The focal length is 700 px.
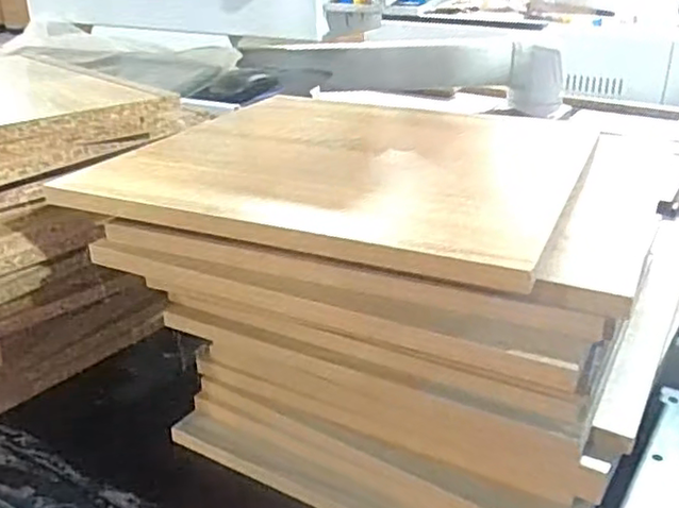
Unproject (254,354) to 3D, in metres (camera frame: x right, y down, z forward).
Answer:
(-0.083, 0.098, 0.680)

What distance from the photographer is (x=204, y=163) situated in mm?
586

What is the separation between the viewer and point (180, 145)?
65.2 centimetres

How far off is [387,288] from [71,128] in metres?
0.35

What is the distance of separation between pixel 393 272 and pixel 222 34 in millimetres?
786

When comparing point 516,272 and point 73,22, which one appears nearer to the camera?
point 516,272

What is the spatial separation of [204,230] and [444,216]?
0.17 m

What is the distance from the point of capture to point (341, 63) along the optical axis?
1318mm

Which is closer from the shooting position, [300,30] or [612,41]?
[300,30]

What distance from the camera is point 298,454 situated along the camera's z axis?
0.63 metres

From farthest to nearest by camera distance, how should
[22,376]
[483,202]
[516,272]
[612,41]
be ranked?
[612,41] > [22,376] > [483,202] > [516,272]

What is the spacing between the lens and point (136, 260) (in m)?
0.54

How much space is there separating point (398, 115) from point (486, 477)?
361 millimetres

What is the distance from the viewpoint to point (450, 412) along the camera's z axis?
585 millimetres

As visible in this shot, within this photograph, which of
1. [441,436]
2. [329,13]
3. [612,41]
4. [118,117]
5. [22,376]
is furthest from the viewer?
[612,41]

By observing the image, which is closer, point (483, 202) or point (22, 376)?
point (483, 202)

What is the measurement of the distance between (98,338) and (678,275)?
64.8 cm

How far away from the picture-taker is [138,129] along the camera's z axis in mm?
670

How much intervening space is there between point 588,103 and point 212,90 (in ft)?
2.62

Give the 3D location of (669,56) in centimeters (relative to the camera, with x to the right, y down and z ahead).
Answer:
(118.5, -70.8, 249.8)

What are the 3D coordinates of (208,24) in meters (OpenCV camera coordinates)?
(-0.216, -0.376, 1.143)

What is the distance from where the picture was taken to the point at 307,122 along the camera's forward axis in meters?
0.71

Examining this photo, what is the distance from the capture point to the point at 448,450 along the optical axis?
0.58m
